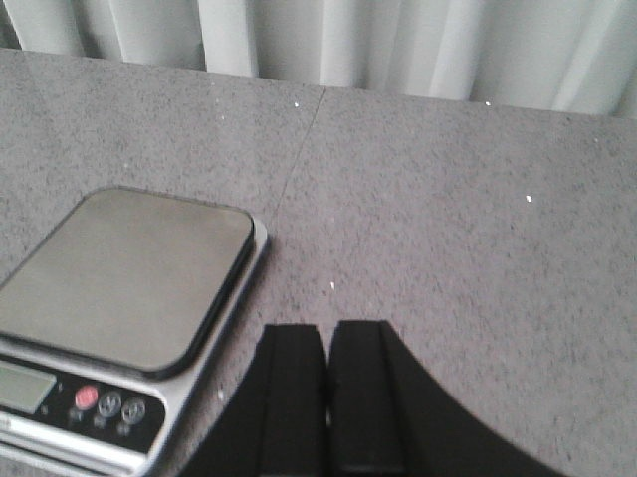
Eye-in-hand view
Say the depth of pixel (69,78). Roughly is fine. about 590mm
What's the depth of pixel (137,314) in this frame? Roughly is fine. about 300mm
What's the camera's distance to pixel (124,395)? Roughly is fine. about 277mm
In terms of distance from the camera, does pixel (541,366) exceed pixel (500,240)? no
Estimate the camera's range to pixel (552,69). Roughly is fine. about 551mm
Estimate the distance between the camera and pixel (38,305). Roughly is fine. about 304mm
How far is it from pixel (69,78) over to pixel (124,395)? Roughly is fine. about 456mm
